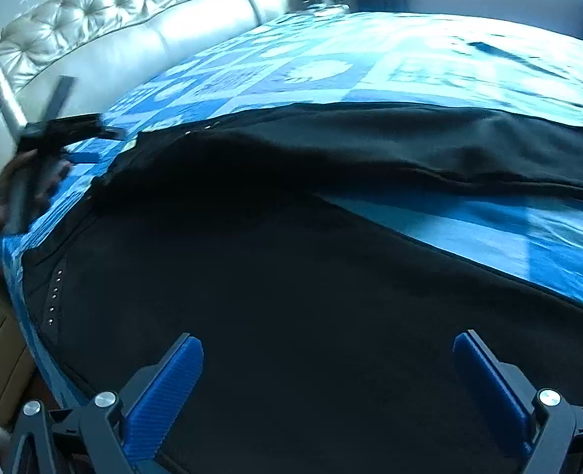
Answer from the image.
Depth reading at the bedspread seen at x=577, y=233? Measure in mm.
Answer: 159 millimetres.
What's the z-distance of the surface at x=412, y=319 from the camera? Measure in mm.
Answer: 158 millimetres.
Given the black pants seen at x=329, y=304 and the surface at x=88, y=126, return the one closer to the camera.
Answer: The black pants seen at x=329, y=304.
How far does the surface at x=350, y=283 lie from the point of view of this shot? Measure in mm.
Answer: 185 millimetres.
